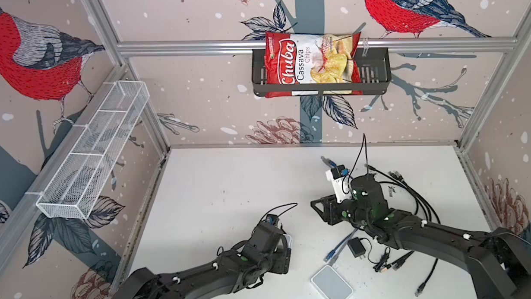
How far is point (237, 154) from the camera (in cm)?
126.4
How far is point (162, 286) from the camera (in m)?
0.478
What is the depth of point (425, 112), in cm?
119.0
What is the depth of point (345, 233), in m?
0.988
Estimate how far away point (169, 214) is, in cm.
105.1
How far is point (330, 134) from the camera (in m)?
1.262
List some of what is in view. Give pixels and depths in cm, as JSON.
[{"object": "red cassava chips bag", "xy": [290, 57], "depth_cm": 90.7}, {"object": "black cable gold green plug", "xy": [392, 174], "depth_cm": 114.2}]
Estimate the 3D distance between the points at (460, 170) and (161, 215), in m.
1.091
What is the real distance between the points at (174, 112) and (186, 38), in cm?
32.3
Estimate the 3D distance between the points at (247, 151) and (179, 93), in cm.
33.3
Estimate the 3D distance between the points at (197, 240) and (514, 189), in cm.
101.8
